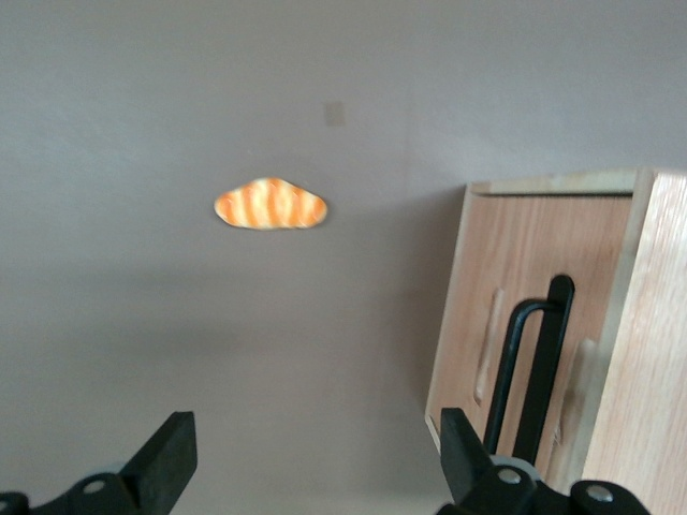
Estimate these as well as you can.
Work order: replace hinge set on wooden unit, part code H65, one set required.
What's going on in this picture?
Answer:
A gripper's two black fingers reach into view over a plain grey surface, with a small orange-striped item in the middle and a light wooden cabinet on the right.
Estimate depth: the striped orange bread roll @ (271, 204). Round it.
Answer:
Roughly 20 inches.
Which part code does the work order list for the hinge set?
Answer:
H65
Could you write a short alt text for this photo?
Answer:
Black gripper fingers near a striped orange and cream object and a wooden cabinet on a grey surface.
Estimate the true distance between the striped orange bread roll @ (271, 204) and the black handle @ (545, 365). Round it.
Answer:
13 inches
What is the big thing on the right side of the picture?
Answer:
A light wooden cabinet
